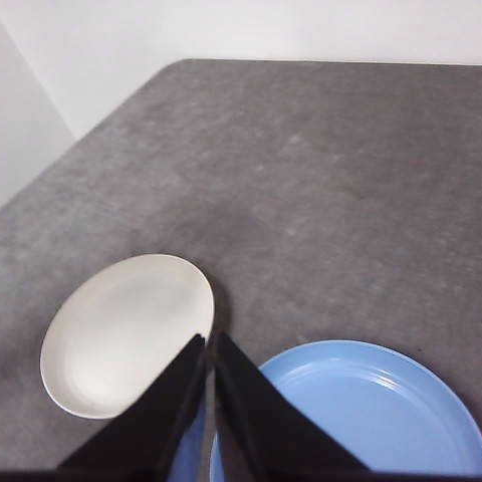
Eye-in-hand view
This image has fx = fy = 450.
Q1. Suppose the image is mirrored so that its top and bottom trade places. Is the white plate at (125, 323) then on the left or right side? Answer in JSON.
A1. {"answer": "left"}

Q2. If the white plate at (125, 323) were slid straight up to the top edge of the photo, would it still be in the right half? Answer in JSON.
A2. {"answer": "no"}

